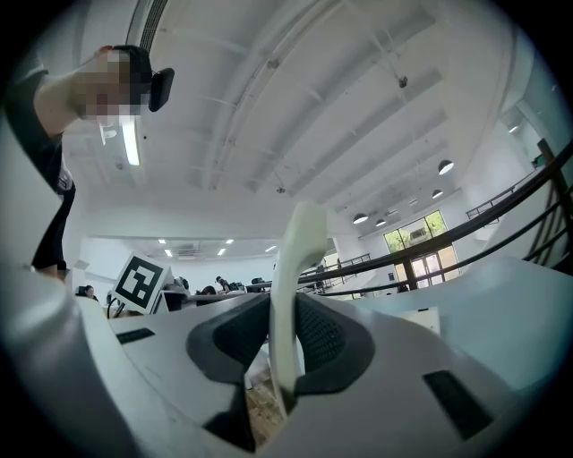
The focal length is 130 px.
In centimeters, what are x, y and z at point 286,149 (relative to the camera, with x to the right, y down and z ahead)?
(2.5, -178.7, 290.1)

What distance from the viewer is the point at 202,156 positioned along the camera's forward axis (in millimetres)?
2571

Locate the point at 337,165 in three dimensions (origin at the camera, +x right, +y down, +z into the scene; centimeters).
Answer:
(162.3, -191.6, 384.7)

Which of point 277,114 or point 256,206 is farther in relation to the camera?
point 256,206

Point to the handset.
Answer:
(294, 268)

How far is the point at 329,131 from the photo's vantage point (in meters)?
2.779

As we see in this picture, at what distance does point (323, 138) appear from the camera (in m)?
2.956

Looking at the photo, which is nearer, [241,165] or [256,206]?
[241,165]

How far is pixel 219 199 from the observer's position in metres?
3.580

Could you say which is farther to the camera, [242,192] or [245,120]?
[242,192]

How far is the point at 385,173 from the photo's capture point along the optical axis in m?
4.137

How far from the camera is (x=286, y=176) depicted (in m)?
4.049

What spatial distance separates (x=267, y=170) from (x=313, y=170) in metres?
1.502

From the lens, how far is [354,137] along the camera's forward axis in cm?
293.2

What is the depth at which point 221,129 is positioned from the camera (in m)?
2.077

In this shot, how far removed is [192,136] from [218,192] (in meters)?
1.719

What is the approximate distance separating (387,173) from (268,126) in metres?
4.526

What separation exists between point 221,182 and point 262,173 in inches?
45.93
